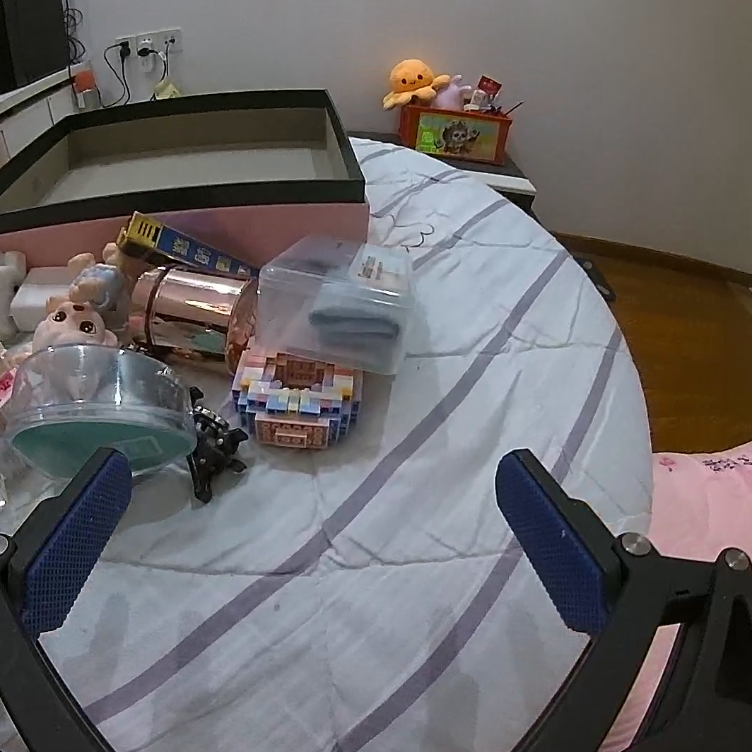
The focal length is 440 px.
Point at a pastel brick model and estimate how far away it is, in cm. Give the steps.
Position in the image: (290, 401)
Endpoints: (285, 446), (304, 358)
Size in pixels = √((304 - 285)² + (446 - 358)²) = 90 px
Real size ≈ 3.6 cm
Distance from the camera = focal length · real size / size in pixels = 440 · 3.6 / 90 = 17.6 cm
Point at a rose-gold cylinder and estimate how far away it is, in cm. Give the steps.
Position in the image: (179, 309)
Endpoints: (186, 349), (198, 273)
Size in pixels = √((198 - 186)² + (349 - 273)²) = 77 px
Real size ≈ 3.4 cm
Distance from the camera = focal length · real size / size in pixels = 440 · 3.4 / 77 = 19.4 cm
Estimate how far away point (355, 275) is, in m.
0.173
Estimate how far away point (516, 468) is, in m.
0.097
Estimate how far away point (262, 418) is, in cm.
15.7
